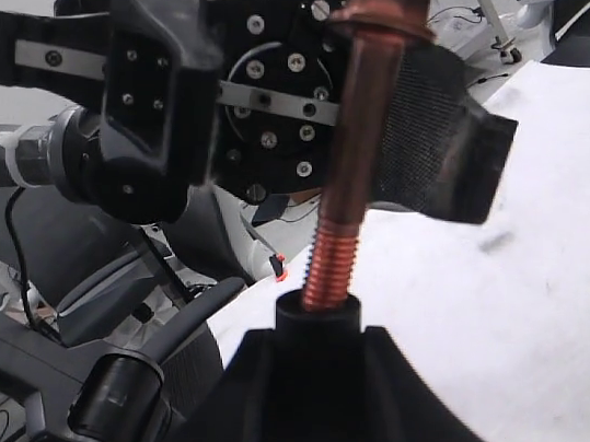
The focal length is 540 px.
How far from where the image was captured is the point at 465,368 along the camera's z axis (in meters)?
0.442

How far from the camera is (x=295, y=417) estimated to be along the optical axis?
10.1 centimetres

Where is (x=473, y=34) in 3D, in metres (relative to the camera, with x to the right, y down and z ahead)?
(1.041, -1.089, 3.067)

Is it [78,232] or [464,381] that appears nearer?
[464,381]

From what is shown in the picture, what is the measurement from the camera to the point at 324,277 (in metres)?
0.103

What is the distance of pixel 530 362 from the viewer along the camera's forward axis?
16.09 inches

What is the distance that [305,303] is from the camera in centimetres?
10.5

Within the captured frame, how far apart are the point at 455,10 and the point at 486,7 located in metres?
0.284

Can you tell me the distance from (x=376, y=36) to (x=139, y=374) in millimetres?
456

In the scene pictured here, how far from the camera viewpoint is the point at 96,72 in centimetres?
19.4

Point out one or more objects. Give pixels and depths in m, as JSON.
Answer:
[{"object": "copper-coloured metal bolt", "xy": [356, 152], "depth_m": 0.098}, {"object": "black cylindrical sleeve", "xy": [314, 333], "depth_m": 0.100}]

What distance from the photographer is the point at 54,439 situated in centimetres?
41.9

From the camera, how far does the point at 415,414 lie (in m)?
0.082

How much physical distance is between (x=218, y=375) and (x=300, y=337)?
610 mm

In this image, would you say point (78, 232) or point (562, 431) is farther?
point (78, 232)

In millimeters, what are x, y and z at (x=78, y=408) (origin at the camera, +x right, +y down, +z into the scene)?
(-172, 149, 440)

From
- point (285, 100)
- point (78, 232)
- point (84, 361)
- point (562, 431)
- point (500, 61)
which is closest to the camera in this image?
point (285, 100)

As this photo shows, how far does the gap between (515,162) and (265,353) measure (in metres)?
0.603
